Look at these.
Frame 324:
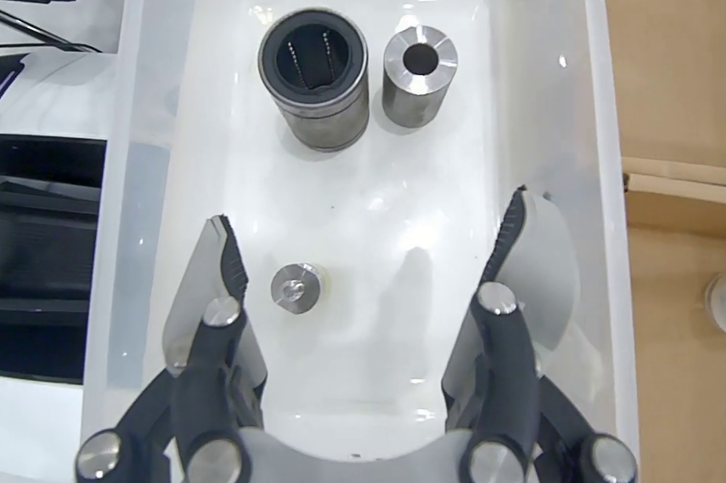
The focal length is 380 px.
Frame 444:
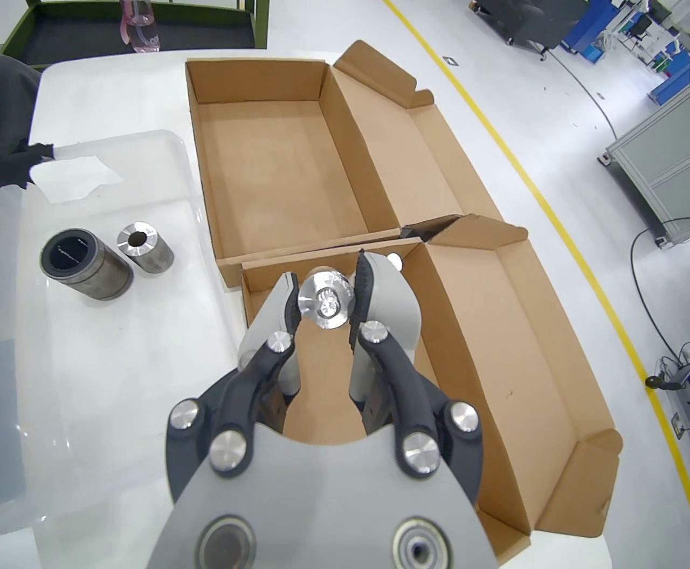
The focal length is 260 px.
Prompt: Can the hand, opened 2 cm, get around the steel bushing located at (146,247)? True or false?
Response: False.

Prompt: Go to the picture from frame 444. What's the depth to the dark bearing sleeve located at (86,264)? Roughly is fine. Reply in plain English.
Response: It's roughly 22 cm from the lens.

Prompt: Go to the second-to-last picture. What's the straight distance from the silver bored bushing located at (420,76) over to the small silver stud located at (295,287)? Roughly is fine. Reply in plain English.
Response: They're about 13 cm apart.

